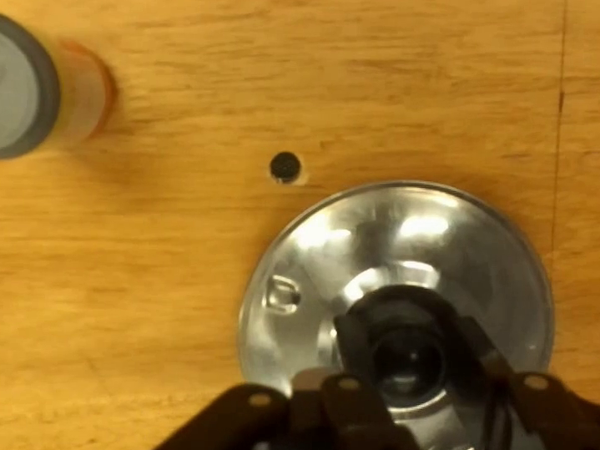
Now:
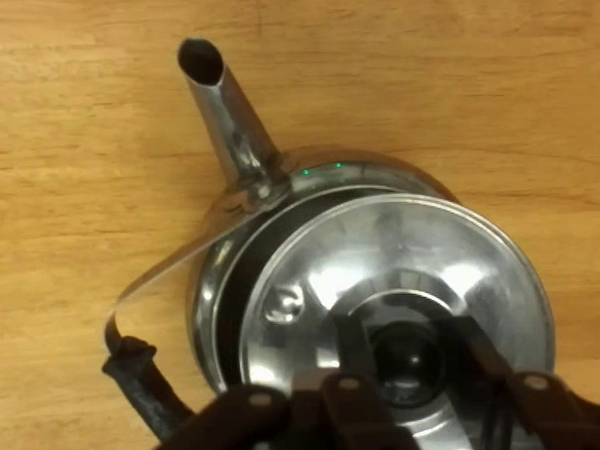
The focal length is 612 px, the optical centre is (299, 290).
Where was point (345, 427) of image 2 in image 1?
on the gripper
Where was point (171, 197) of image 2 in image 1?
out of view
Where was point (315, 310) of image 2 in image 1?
moved
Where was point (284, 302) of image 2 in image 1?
moved
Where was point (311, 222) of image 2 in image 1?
moved
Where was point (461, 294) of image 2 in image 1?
moved
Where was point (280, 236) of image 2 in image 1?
moved
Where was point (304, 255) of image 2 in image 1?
moved
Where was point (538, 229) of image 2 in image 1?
out of view
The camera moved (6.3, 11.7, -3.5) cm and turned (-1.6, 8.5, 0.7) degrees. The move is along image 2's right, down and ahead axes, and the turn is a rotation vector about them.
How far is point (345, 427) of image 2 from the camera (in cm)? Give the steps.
Match in image 1: it moves with the camera, so can't triangulate
Depth: about 10.6 cm
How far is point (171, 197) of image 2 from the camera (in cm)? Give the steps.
Match in image 1: out of view, so can't triangulate
Depth: about 25.3 cm
